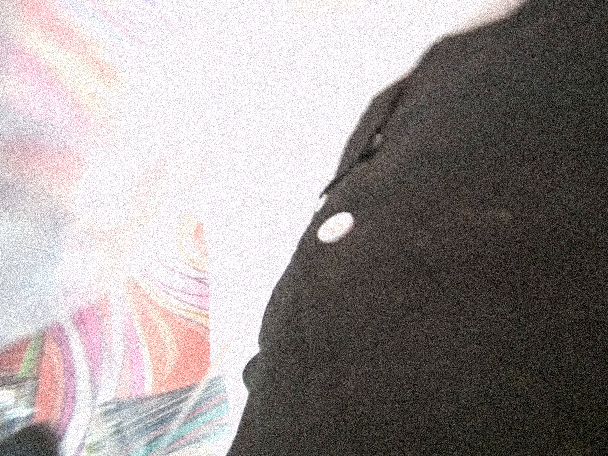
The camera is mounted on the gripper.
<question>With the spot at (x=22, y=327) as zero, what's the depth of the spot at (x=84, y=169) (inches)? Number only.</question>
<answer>5.0</answer>
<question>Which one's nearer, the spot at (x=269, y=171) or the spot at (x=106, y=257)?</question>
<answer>spot at (x=269, y=171)</answer>
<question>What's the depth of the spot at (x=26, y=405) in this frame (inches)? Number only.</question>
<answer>13.9</answer>
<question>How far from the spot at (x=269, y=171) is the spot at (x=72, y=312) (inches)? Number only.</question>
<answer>17.4</answer>
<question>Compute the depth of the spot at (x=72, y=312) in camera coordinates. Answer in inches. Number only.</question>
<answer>17.2</answer>
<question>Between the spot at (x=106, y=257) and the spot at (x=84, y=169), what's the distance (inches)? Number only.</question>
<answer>7.5</answer>
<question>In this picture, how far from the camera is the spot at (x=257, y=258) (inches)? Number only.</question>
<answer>15.5</answer>
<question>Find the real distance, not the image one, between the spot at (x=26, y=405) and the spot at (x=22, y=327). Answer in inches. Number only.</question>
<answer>4.5</answer>
